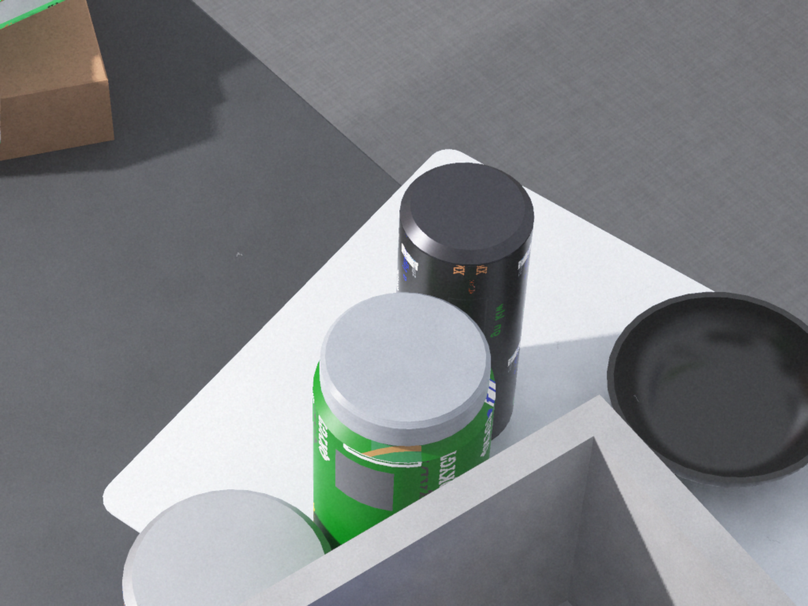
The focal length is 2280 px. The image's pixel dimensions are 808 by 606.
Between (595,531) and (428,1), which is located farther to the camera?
(428,1)

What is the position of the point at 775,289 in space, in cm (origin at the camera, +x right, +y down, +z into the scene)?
(35.4, -1.3, 216.9)

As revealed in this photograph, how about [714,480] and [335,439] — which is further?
[714,480]

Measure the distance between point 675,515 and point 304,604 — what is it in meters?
0.14

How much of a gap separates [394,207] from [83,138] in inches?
6.01

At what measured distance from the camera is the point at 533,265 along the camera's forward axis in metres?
1.05

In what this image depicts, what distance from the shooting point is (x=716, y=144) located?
228.4 cm

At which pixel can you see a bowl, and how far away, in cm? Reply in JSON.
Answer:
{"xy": [716, 387], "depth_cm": 100.1}

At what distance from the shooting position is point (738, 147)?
2281 millimetres

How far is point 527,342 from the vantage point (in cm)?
101.9

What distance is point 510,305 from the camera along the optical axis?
2.985ft

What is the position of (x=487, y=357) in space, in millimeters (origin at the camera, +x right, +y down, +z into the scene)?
(32, 20, 863)

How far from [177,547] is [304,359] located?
13.4 cm

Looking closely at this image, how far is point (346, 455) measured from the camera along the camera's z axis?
865 millimetres

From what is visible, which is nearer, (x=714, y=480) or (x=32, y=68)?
(x=714, y=480)

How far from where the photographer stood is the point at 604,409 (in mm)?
849

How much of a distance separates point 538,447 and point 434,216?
0.350 ft

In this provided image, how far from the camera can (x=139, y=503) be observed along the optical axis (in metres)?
0.96
